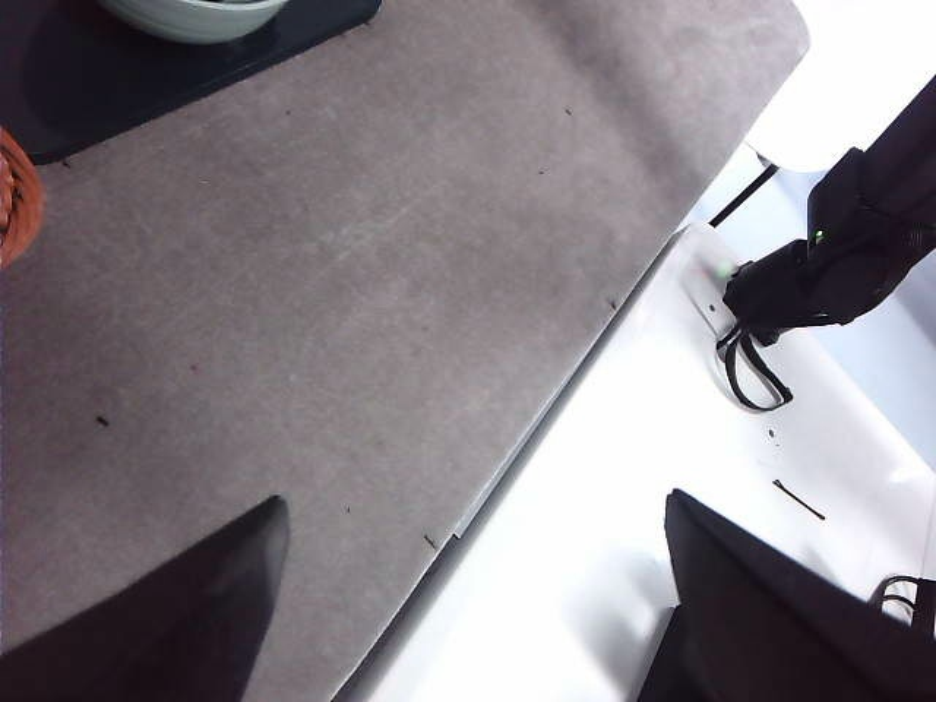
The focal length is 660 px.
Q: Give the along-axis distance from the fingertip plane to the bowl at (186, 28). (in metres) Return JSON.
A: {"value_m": 0.241}
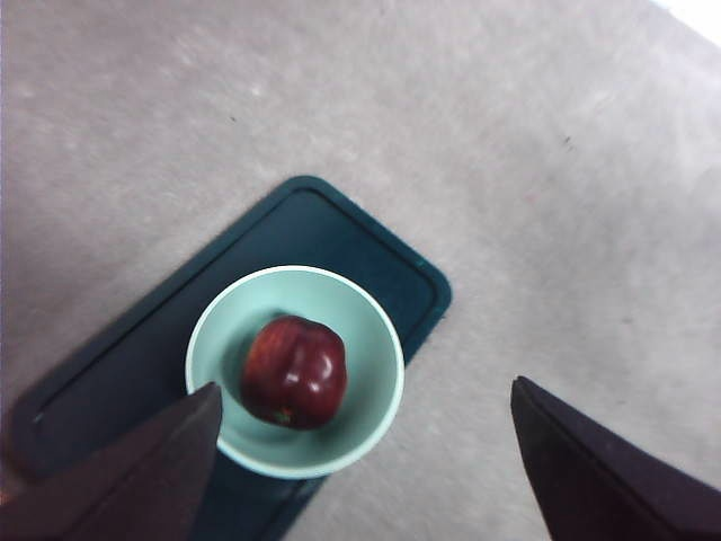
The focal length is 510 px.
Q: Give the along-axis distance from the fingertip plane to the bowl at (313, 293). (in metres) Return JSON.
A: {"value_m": 0.199}
